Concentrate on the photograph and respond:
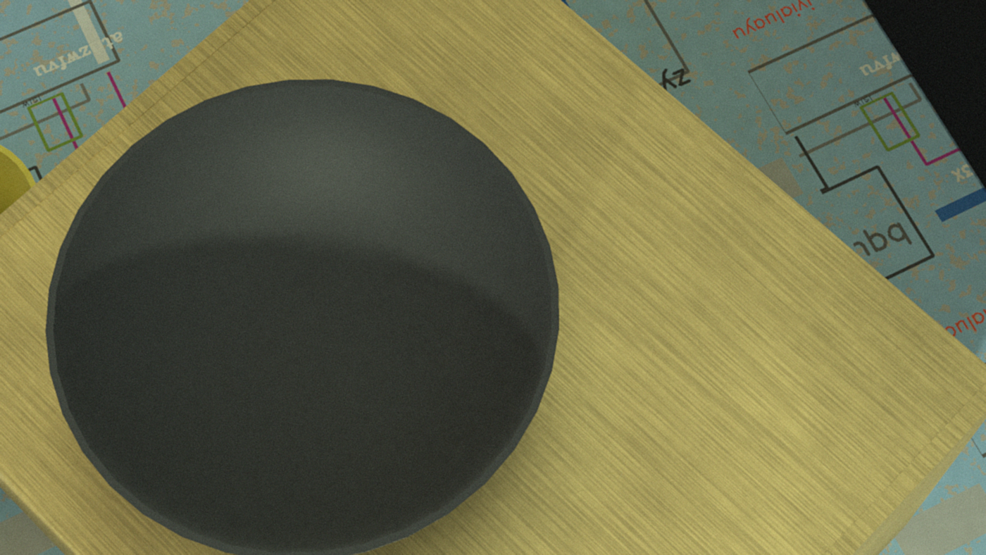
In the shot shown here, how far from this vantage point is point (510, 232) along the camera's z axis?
2.656 ft

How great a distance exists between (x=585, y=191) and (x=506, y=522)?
0.149 metres

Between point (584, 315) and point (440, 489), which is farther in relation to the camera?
point (584, 315)

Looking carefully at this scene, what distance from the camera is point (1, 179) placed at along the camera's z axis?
1.047m

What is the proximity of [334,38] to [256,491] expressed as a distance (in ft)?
0.692

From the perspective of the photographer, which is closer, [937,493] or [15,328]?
[15,328]

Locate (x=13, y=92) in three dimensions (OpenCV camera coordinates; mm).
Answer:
(-271, -105, 1143)

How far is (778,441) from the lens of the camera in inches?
32.41

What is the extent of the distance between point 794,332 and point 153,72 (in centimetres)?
46.4

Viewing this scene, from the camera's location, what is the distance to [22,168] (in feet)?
3.329

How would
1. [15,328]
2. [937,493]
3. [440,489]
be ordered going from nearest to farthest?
[440,489]
[15,328]
[937,493]

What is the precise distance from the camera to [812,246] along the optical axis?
0.854 metres

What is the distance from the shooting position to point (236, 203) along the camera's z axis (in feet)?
2.759

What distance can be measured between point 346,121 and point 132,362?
0.428 feet

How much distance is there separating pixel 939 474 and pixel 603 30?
36.0 cm

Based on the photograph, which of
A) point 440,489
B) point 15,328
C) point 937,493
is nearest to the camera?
point 440,489

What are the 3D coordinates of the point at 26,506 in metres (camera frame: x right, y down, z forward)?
(-0.211, 0.104, 0.915)

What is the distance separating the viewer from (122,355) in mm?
812

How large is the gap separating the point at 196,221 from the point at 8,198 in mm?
263

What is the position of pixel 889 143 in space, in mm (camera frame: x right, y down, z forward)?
(222, -75, 1130)

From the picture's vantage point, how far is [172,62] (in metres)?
1.150

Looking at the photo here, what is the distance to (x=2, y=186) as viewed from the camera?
105.4 cm
